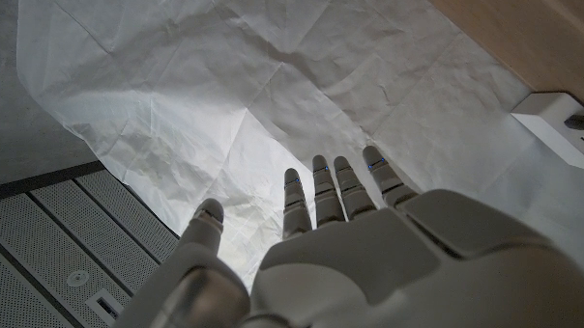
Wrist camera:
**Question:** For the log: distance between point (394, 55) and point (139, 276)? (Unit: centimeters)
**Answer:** 142.9cm.

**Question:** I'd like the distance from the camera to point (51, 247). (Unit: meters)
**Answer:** 0.997m.

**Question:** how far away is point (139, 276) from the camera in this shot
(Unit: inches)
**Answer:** 44.0in.

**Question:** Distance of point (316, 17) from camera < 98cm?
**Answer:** Yes.

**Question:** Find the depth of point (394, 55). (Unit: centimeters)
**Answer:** 42.8cm.

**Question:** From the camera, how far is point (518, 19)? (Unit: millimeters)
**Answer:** 302mm.

